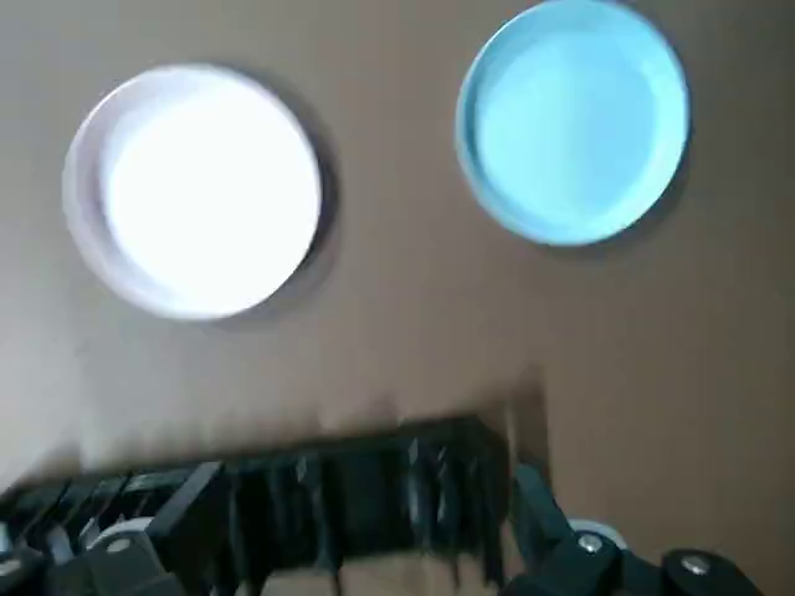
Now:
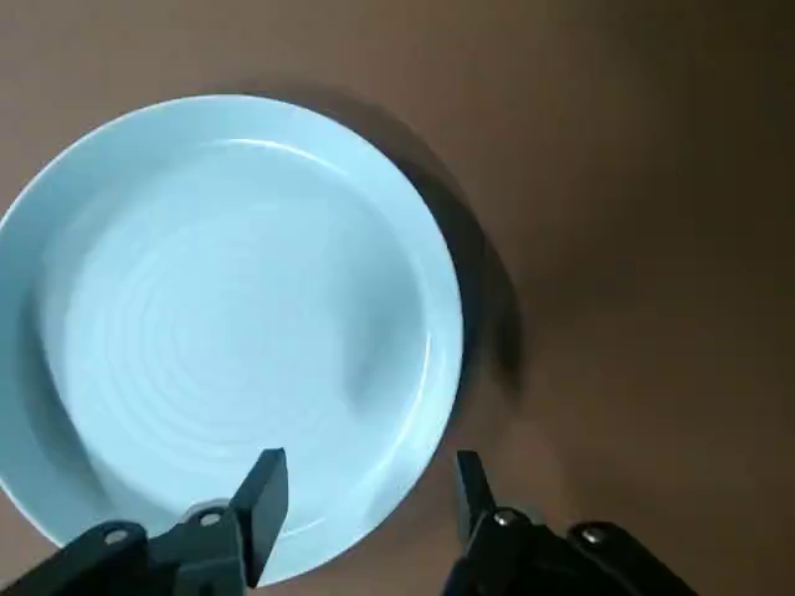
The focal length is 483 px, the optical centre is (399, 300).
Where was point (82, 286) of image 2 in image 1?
[496, 88]
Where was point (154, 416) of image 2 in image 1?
[509, 166]
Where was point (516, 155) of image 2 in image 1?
[717, 103]
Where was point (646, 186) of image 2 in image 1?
[768, 142]
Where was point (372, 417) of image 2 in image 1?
[604, 203]
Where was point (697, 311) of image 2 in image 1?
[760, 209]
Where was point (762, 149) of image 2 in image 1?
out of view
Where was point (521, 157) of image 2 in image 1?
[719, 105]
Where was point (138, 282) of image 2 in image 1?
[522, 97]
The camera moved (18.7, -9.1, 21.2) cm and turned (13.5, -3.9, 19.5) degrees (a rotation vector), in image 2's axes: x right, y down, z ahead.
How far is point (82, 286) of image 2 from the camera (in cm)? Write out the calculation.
Same point in image 1: (496, 88)
Lens distortion: small
Without the rotation = (496, 88) rotated by (-13.5, 3.9, -19.5) degrees = (468, 186)
Disparity in x = 468 - 82 = 386 px
Pixels from centre = 468 - 399 = 69 px
Depth = (focal length * move right - pixels from centre * move ahead) / disparity = (483 * 18.7 - 69 * 21.2) / 386 = (9032.1 - 1462.8) / 386 = 7569.3 / 386 = 19.6 cm
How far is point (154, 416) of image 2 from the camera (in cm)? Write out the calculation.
Same point in image 1: (509, 166)
Lens distortion: small
Without the rotation = (509, 166) rotated by (-13.5, 3.9, -19.5) degrees = (507, 247)
Disparity in x = 507 - 154 = 353 px
Pixels from centre = 507 - 399 = 108 px
Depth = (focal length * move right - pixels from centre * move ahead) / disparity = (483 * 18.7 - 108 * 21.2) / 353 = (9032.1 - 2289.6) / 353 = 6742.5 / 353 = 19.1 cm
